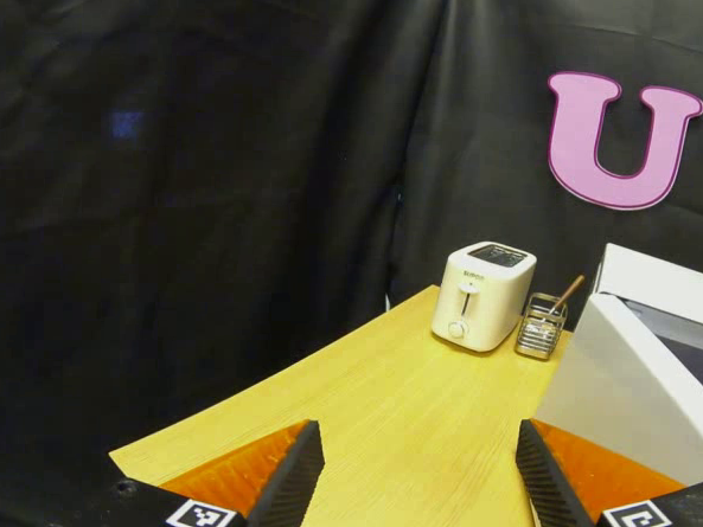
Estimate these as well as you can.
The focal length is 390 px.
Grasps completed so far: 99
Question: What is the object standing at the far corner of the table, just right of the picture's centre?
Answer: a toaster

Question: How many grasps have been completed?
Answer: 99 grasps

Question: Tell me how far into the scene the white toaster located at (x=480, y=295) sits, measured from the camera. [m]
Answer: About 0.563 meters

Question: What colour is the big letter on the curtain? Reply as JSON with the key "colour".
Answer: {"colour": "pink"}

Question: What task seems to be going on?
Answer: unclear; the gripper is holding nothing

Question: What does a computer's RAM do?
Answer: It temporarily holds the data and programs the computer is using.

